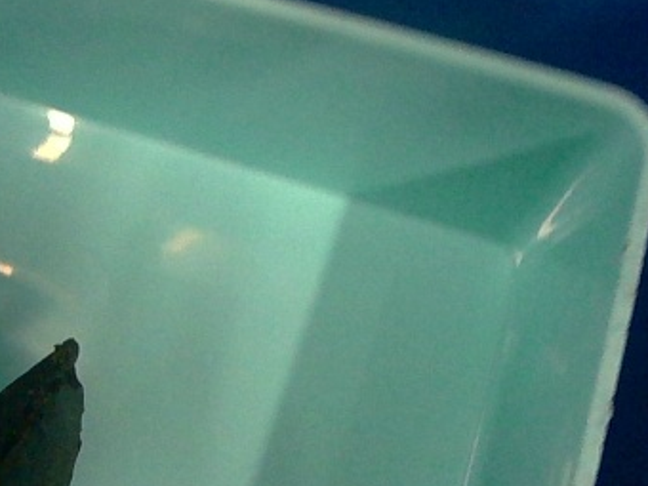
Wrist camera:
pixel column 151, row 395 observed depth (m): 0.256
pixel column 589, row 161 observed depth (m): 0.188
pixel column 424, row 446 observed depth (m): 0.245
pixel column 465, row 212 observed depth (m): 0.246
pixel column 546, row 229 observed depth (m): 0.231
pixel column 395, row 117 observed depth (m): 0.200
